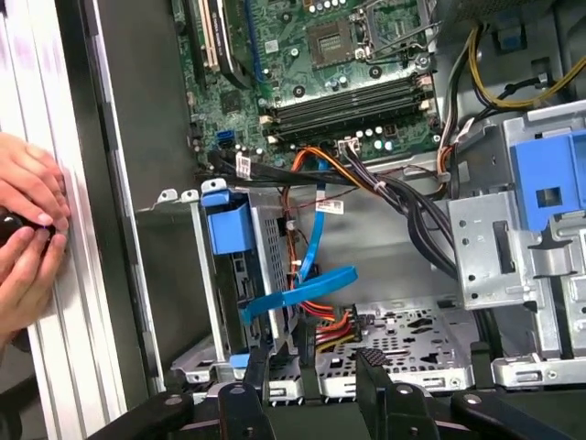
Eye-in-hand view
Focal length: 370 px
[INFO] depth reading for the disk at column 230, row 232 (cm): 23
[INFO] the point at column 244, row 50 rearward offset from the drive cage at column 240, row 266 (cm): 9
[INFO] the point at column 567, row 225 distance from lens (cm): 19
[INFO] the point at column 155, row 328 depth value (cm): 26
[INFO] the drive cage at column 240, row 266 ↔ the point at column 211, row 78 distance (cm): 23
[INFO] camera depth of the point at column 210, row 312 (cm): 24
